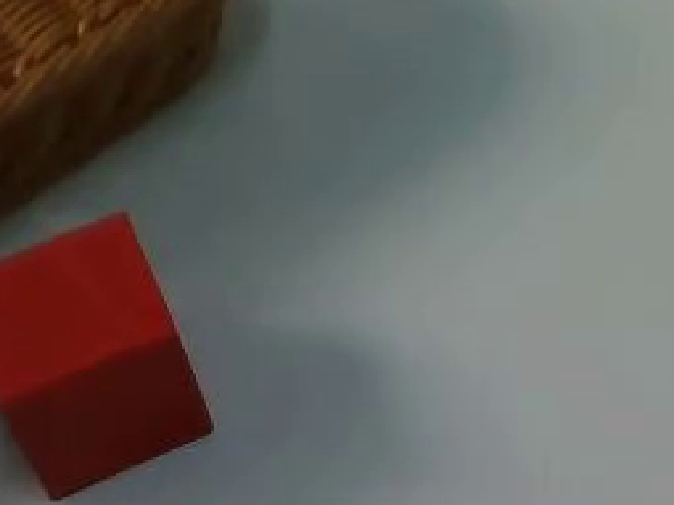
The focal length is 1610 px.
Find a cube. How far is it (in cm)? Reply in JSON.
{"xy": [85, 352], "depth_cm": 41.5}
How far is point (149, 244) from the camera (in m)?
0.512
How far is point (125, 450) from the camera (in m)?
0.449
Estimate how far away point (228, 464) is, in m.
0.456
